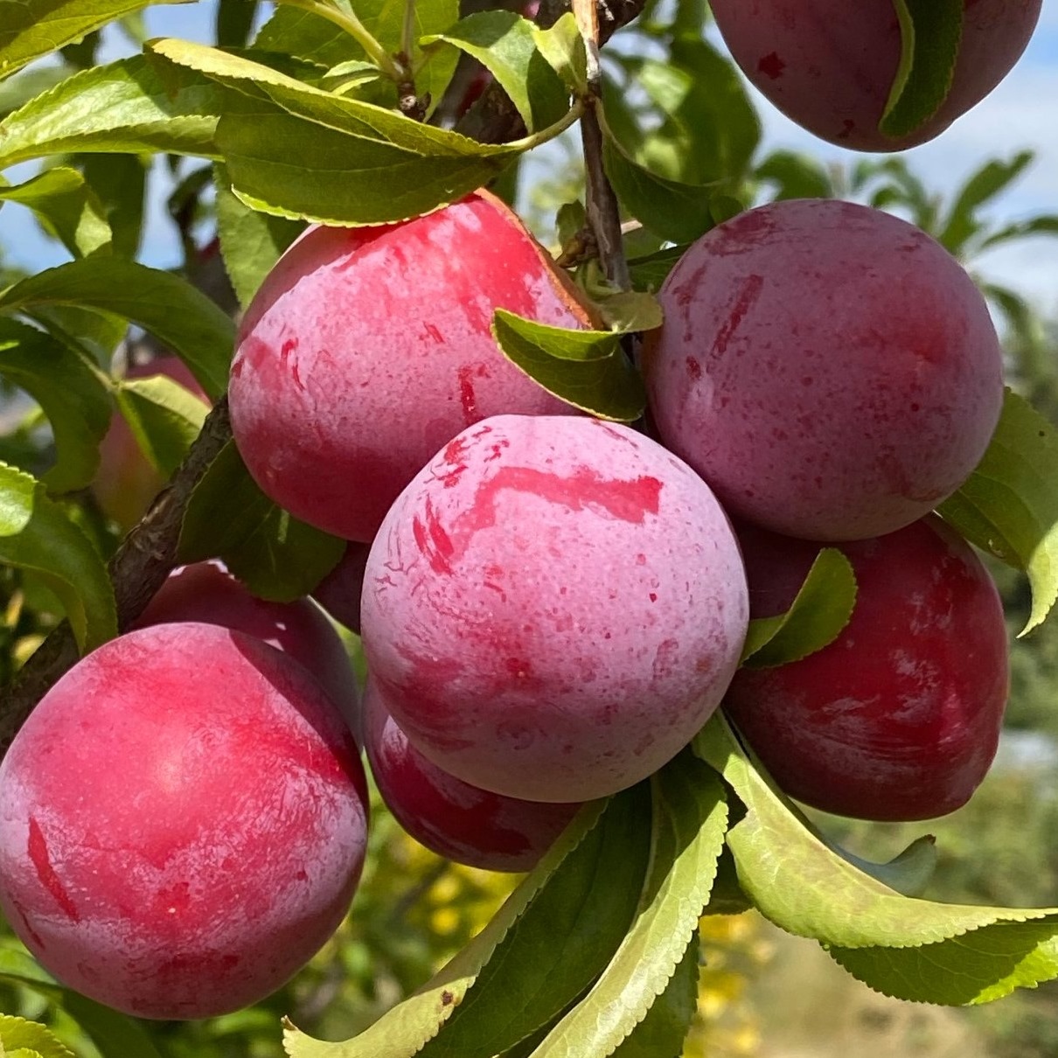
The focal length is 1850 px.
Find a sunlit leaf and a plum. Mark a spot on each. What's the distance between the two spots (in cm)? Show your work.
Sunlit leaf: at (574, 365), depth ≈ 27.3 cm
Plum: at (553, 609), depth ≈ 25.8 cm
Offset in the image plane ≈ 3.5 cm
Depth offset = 27.3 − 25.8 = 1.5 cm
Straight-line distance = √(offset in the image plane² + depth offset²) = √(3.5² + 1.5²) = 3.8 cm
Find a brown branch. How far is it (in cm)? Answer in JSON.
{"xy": [602, 205], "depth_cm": 30.4}
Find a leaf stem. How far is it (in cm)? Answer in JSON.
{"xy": [552, 128], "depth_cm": 29.6}
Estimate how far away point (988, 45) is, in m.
0.30
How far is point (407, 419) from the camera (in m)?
0.28
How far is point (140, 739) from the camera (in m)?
0.31
